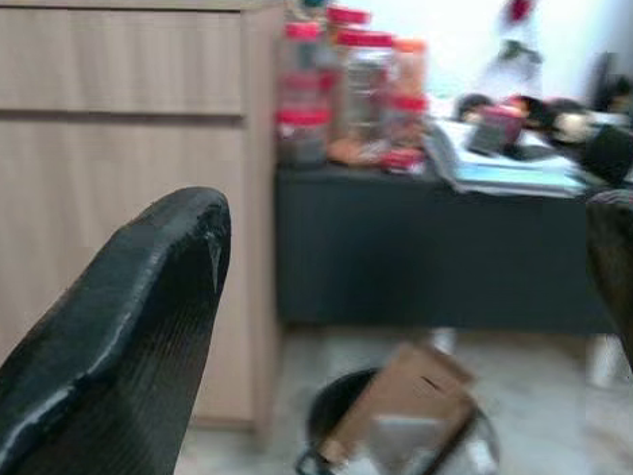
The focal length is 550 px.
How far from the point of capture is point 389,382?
37.38 inches

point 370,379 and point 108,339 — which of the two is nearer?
point 108,339

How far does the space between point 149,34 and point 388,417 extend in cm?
73.6

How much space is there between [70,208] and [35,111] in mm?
169

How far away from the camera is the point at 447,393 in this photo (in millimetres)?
927

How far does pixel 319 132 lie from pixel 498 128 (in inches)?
13.72

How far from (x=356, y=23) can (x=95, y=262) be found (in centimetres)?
121.2

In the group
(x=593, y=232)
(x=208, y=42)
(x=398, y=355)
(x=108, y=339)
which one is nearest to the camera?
(x=108, y=339)

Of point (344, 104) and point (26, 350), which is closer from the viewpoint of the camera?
point (26, 350)

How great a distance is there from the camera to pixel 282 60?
1.045 metres

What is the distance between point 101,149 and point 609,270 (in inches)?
35.61

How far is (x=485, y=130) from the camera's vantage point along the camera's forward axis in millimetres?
1042

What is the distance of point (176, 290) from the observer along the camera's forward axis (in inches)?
2.89

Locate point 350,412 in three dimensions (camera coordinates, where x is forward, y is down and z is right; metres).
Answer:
(0.974, 0.308, 0.060)

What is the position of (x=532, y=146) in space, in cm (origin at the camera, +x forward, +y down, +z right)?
(104.5, -17.9, 42.0)

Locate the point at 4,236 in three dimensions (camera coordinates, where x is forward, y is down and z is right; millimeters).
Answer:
(968, -2, -551)

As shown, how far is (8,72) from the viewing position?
2.783 feet

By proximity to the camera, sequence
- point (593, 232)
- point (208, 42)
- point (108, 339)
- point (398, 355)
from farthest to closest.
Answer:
1. point (398, 355)
2. point (208, 42)
3. point (593, 232)
4. point (108, 339)

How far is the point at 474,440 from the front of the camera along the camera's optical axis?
2.741 ft

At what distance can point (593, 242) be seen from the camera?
0.320 ft

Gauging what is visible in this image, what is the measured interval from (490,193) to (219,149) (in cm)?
52.1

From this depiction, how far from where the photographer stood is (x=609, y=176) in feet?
3.477
